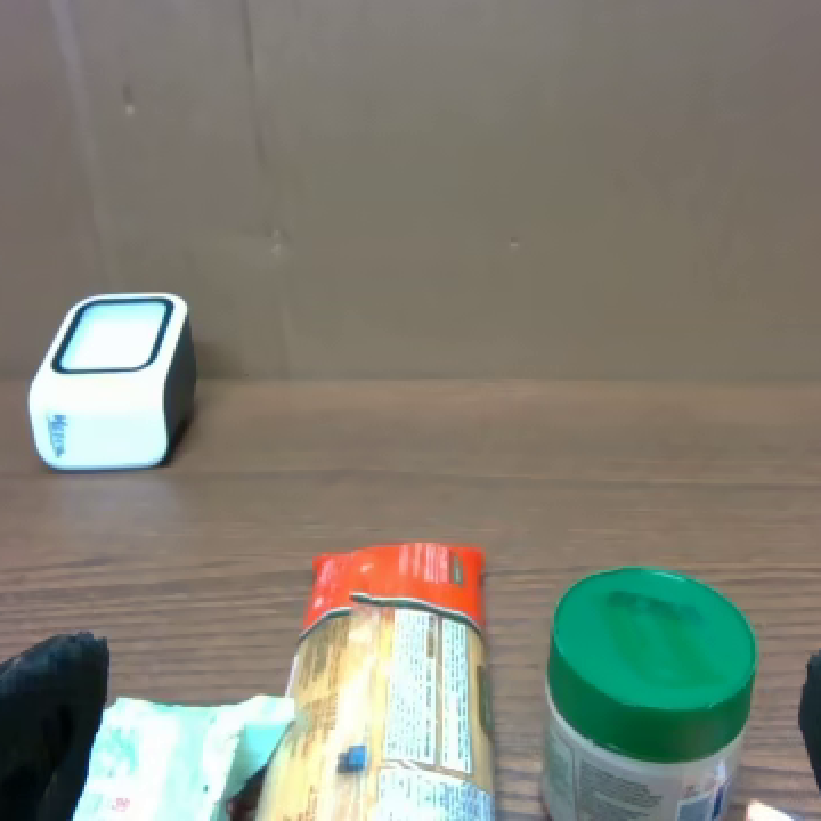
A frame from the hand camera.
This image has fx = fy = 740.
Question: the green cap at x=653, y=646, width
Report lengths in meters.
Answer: Approximately 0.061 metres.

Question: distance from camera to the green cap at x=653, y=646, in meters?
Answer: The camera is 0.235 metres from the green cap at x=653, y=646.

